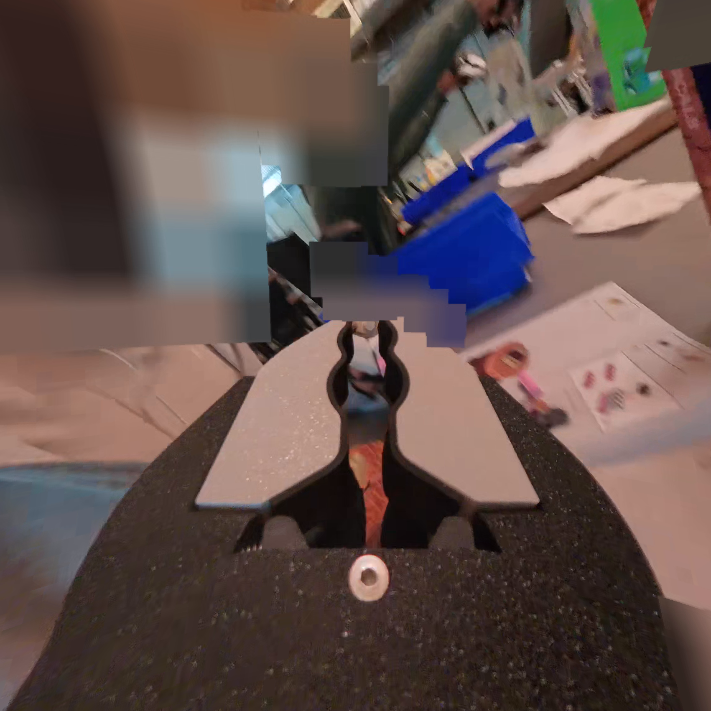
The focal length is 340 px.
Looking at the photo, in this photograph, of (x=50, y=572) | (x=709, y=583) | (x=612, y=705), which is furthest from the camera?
(x=50, y=572)

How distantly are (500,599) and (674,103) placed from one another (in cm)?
26.7

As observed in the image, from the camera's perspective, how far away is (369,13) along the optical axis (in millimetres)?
3681

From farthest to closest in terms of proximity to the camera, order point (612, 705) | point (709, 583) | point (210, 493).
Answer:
point (709, 583) → point (210, 493) → point (612, 705)

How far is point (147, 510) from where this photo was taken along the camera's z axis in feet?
0.212

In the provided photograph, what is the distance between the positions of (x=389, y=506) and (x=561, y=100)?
1580mm

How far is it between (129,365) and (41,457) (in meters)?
0.096

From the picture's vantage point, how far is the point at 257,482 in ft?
0.224

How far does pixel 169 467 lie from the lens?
0.236ft

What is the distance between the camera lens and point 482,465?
0.227 ft

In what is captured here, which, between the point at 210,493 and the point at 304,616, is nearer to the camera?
the point at 304,616

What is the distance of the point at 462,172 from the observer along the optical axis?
150.1 centimetres

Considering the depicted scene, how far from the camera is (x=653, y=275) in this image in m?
0.277

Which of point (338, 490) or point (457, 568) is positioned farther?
point (338, 490)

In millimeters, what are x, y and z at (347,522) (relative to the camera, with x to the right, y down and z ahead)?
(-4, 93, 190)

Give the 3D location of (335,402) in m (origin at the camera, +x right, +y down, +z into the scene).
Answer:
(-0.005, 0.012, 0.087)

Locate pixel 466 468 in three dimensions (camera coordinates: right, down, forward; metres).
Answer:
(0.023, 0.023, 0.069)

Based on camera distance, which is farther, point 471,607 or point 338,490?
point 338,490

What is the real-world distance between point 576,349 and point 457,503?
263 millimetres

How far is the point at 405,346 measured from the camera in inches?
4.15

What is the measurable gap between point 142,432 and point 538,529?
0.870 feet

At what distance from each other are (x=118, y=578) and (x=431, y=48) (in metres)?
0.877

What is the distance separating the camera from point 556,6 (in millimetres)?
808
